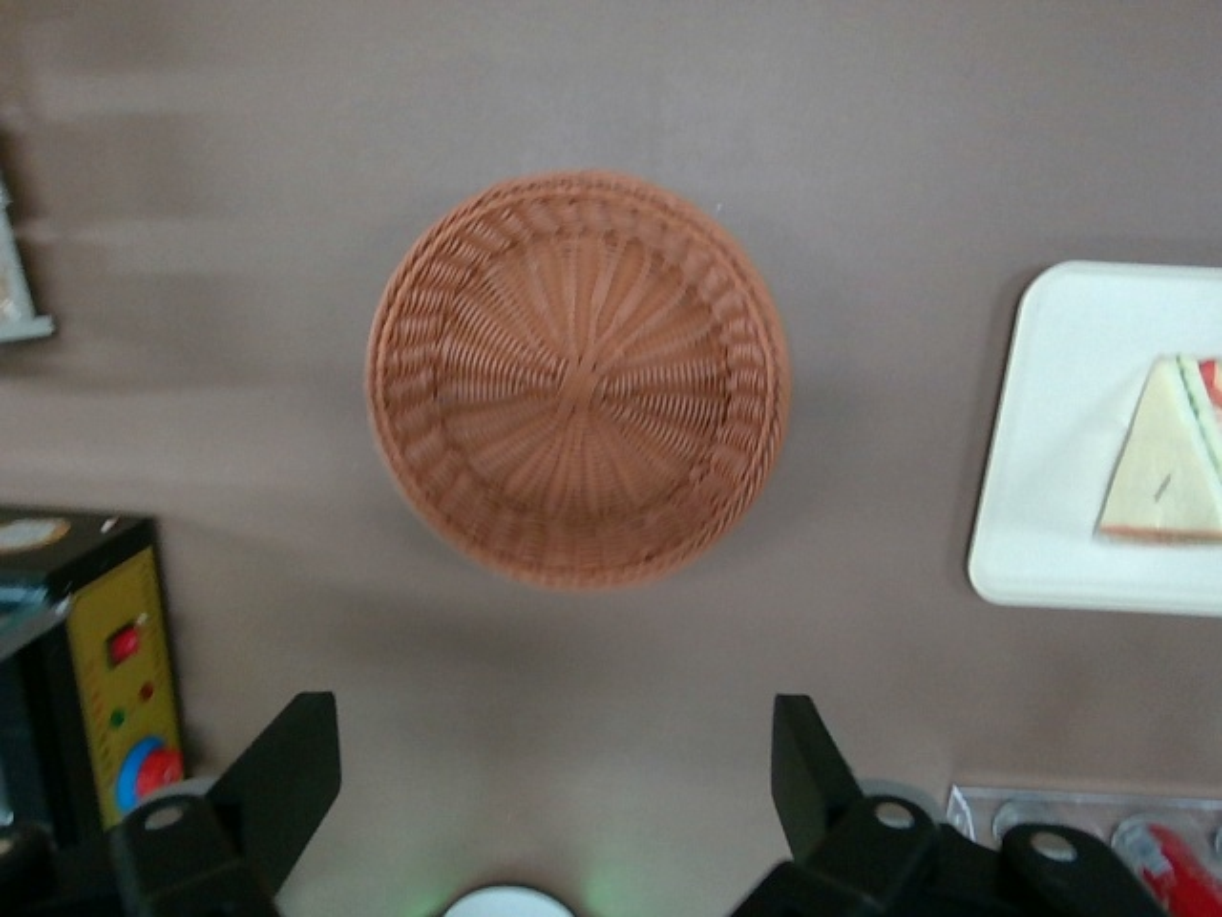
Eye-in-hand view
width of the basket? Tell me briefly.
Roughly 29.1 centimeters.
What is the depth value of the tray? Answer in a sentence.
I'd say 56.3 centimeters.
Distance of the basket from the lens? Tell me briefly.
Approximately 55.4 centimeters.
